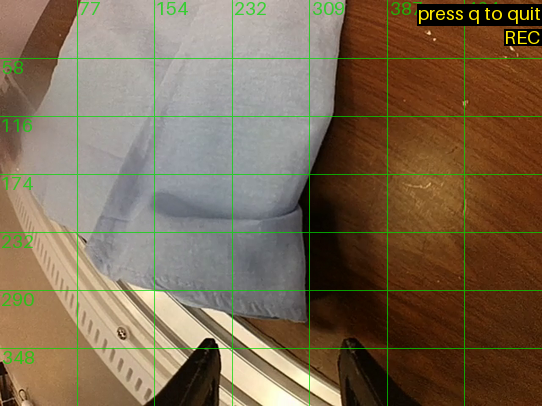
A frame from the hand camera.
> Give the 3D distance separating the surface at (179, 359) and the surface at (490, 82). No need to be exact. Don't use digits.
Twenty-four centimetres.
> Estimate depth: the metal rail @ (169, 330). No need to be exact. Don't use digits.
Sixteen centimetres.
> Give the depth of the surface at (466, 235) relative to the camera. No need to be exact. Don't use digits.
Eleven centimetres.
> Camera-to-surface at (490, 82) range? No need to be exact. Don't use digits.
Eleven centimetres.
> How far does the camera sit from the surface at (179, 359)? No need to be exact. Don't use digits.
Sixteen centimetres.
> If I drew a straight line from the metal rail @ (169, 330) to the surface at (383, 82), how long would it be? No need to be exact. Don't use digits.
Nineteen centimetres.
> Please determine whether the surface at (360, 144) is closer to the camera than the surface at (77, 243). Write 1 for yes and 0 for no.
1
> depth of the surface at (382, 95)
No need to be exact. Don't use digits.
Thirteen centimetres.
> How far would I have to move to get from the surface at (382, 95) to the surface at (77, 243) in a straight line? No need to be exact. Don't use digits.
Twenty-five centimetres.
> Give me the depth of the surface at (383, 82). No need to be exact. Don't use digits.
Thirteen centimetres.
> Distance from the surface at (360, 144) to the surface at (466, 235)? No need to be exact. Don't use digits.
Seven centimetres.
